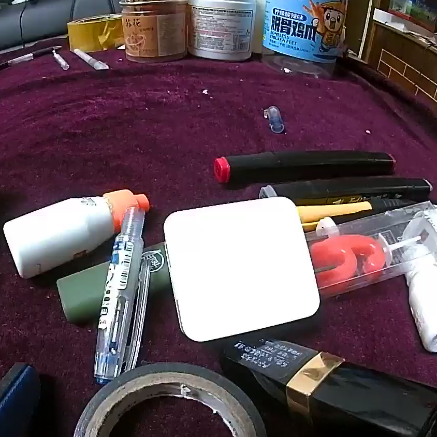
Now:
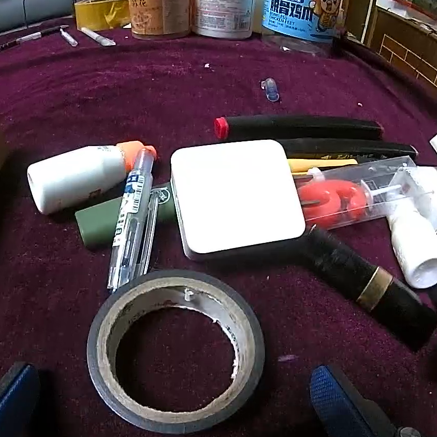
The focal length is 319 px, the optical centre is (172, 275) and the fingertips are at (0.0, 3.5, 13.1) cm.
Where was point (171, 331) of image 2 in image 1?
[166, 421]
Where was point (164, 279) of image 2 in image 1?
[157, 375]
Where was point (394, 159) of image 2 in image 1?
[414, 205]
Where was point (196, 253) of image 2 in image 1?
[194, 340]
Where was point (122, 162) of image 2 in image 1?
[110, 218]
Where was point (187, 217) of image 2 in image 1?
[182, 301]
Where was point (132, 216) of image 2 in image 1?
[120, 293]
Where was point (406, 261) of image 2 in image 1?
[425, 326]
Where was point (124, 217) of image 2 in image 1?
[110, 294]
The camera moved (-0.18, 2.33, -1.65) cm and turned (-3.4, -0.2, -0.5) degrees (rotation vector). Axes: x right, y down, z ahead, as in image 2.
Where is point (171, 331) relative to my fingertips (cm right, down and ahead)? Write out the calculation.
Same point in image 1: (166, 421)
Lens distortion: too large to triangulate
Estimated depth ~ 12.1 cm
Right of the camera = (x - centre x) * depth / focal length = (171 - 172) * 12.1 / 319 = 0.0 cm
Down from the camera = (y - centre y) * depth / focal length = (331 - 275) * 12.1 / 319 = 2.1 cm
Offset = (right, down, depth) - fingertips = (0.0, 2.1, 12.1) - (0.0, 3.5, 13.1) = (0.0, -1.4, -1.0) cm
Would closing now pinch that exact spot? maybe
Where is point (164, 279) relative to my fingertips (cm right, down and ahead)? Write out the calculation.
Same point in image 1: (157, 375)
Lens distortion: small
Corrected for the turn = (157, 375) rotated by (3.4, 0.2, 0.5) degrees = (158, 354)
Disparity in y = 354 - 279 = 75 px
Pixels from centre = 354 - 275 = 79 px
Depth = (focal length * move down - pixels from centre * move ahead) / disparity = (319 * 2.33 - 79 * (-1.65)) / 75 = (743.27 - (-130.35)) / 75 = 873.62 / 75 = 11.6 cm
Right of the camera = (x - centre x) * depth / focal length = (164 - 172) * 11.6 / 319 = -0.3 cm
Down from the camera = (y - centre y) * depth / focal length = (279 - 275) * 11.6 / 319 = 0.1 cm
Offset = (right, down, depth) - fingertips = (-0.3, 0.1, 11.6) - (0.0, 3.5, 13.1) = (-0.3, -3.4, -1.5) cm
Would closing now pinch that exact spot? no
